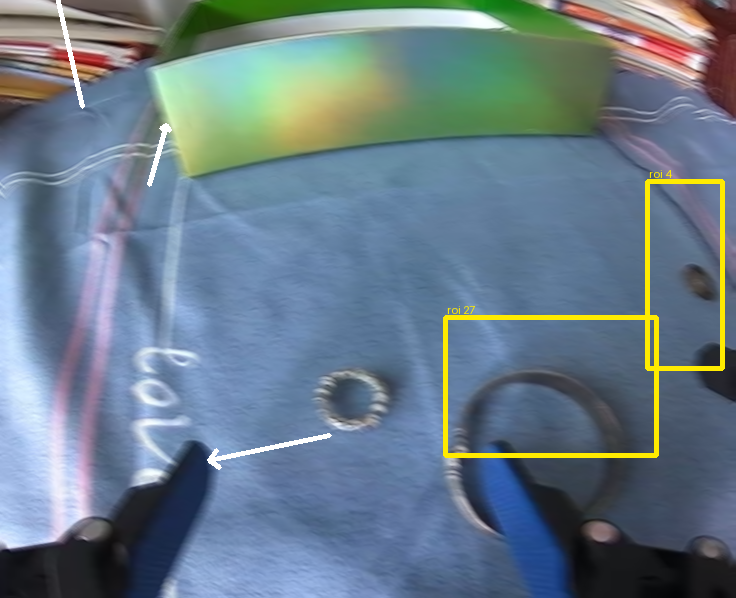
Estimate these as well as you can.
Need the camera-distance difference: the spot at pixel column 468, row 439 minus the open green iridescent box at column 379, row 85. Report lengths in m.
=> about -0.075 m
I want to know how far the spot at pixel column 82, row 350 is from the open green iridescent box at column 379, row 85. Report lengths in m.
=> about 0.193 m
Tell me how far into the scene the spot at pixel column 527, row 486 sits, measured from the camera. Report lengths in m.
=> about 0.087 m
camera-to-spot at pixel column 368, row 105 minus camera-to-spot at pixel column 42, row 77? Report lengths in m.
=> about -0.111 m
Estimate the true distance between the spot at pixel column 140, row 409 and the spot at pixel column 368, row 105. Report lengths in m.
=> about 0.185 m
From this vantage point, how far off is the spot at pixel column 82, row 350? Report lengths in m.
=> about 0.149 m
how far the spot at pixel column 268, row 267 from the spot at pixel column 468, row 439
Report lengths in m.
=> about 0.107 m
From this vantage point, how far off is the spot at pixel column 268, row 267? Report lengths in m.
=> about 0.177 m
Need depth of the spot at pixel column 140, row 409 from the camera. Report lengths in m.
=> about 0.135 m
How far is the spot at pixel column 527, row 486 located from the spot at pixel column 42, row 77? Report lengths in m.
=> about 0.561 m
